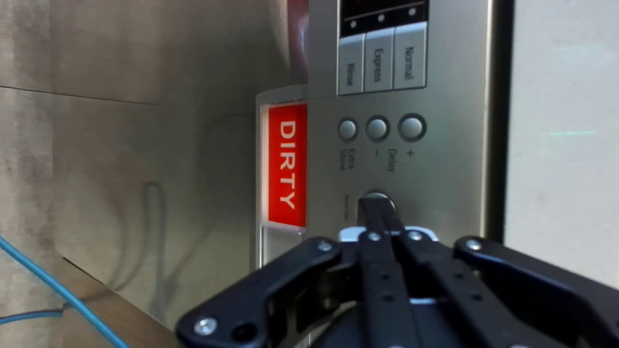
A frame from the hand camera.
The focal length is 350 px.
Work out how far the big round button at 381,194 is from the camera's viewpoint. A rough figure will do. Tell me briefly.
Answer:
It's roughly 176 mm from the lens.
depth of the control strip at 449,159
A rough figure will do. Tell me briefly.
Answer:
157 mm or so.
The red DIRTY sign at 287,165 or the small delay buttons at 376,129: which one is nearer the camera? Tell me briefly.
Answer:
The small delay buttons, it seems.
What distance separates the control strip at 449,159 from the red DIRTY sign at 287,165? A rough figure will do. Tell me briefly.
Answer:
It comes to 102 mm.
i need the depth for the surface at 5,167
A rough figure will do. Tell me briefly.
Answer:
621 mm or so.
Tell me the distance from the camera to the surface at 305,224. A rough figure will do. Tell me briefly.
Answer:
Maybe 215 mm.
